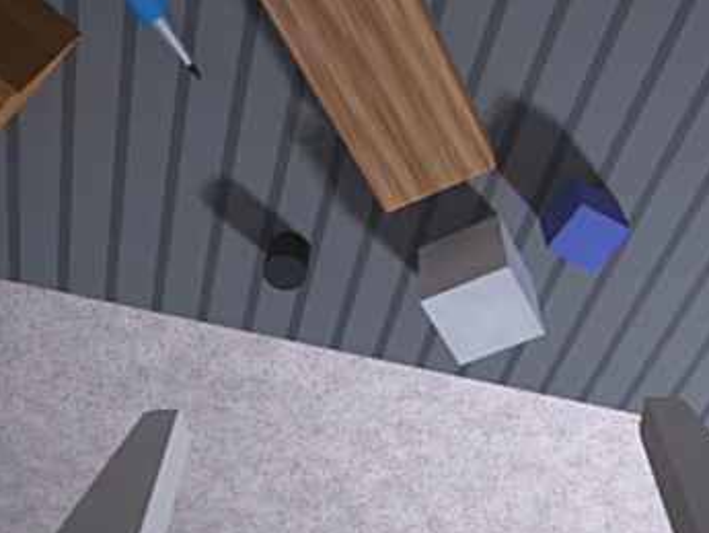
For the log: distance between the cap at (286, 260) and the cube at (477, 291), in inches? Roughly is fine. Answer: around 4 in
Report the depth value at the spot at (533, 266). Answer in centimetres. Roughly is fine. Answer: around 38 cm
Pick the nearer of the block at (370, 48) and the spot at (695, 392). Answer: the block at (370, 48)
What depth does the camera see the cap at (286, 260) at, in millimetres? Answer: around 360 mm
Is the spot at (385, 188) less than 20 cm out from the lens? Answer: no
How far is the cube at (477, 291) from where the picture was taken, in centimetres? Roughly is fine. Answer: around 34 cm
